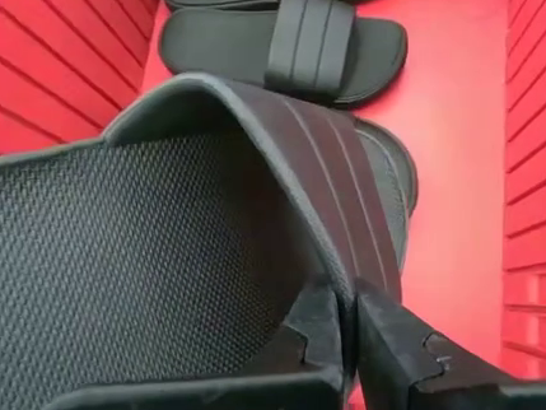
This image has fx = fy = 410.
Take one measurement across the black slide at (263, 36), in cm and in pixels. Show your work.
Real size ~ 25.2 cm
Edge pixels: (170, 17), (401, 66)
Size in the image = sqrt((401 - 170)**2 + (66 - 17)**2) = 236 px
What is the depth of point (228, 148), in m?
0.159
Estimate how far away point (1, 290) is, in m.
0.123
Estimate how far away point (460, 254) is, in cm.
39.5
